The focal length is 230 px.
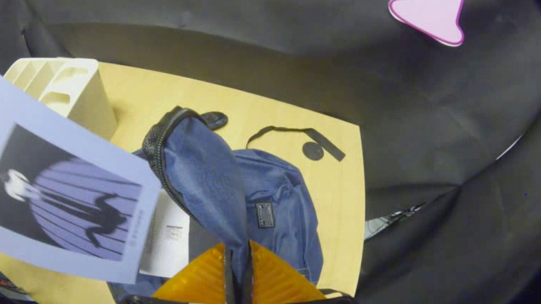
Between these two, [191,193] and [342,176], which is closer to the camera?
[191,193]

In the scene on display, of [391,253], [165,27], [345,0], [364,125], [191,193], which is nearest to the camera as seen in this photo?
[191,193]

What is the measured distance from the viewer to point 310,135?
58.7 cm

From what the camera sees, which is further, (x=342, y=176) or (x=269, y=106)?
(x=269, y=106)

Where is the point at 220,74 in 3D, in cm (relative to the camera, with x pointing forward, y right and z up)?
(59.5, -13.0, 24.1)

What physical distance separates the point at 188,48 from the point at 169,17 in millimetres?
112

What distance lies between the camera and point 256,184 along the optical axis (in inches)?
16.35

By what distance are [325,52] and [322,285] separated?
0.531 m

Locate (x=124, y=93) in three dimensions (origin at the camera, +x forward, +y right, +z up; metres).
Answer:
(0.544, -0.399, 0.196)

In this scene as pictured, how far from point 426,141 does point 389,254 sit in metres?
0.549

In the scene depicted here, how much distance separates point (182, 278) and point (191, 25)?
563mm

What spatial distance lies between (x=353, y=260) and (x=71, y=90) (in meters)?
0.673

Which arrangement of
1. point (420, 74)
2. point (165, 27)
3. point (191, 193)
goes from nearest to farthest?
point (191, 193) < point (420, 74) < point (165, 27)

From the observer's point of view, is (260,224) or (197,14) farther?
(197,14)

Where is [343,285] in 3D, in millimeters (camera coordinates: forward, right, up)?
(382, 159, -296)

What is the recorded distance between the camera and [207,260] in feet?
0.359

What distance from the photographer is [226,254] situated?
0.117 meters

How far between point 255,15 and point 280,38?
0.250 ft

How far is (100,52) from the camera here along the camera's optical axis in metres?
0.570

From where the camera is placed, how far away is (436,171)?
0.609 meters

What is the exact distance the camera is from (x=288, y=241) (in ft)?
1.168

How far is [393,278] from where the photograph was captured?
0.649 metres

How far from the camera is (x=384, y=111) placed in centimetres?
54.6
